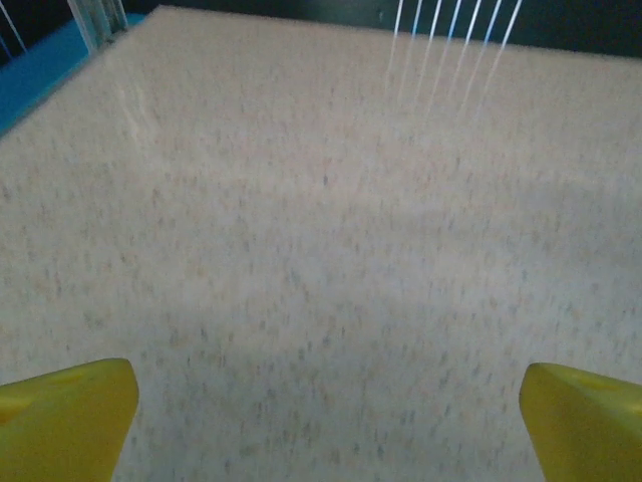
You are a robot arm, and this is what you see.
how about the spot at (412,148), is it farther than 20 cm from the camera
Yes
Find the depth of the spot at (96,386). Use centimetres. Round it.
Roughly 8 cm.
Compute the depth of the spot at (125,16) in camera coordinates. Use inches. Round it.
The camera is 17 in from the spot at (125,16).
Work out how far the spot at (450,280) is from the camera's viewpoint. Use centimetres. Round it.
20 cm, roughly.
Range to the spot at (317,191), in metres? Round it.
It's roughly 0.24 m from the lens.
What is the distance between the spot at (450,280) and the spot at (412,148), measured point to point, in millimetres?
roughly 113 mm
